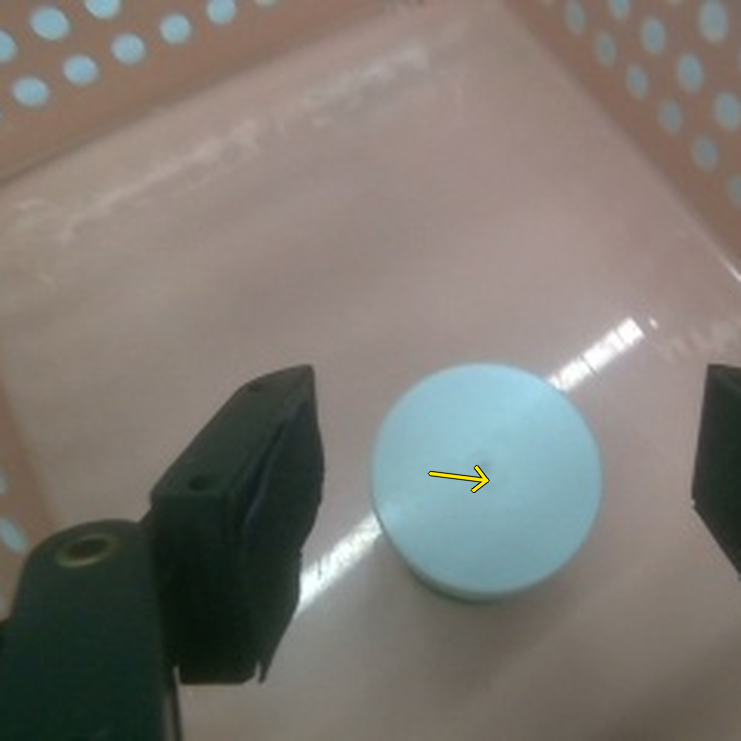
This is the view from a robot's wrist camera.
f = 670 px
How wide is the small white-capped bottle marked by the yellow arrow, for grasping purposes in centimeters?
roughly 3.9cm
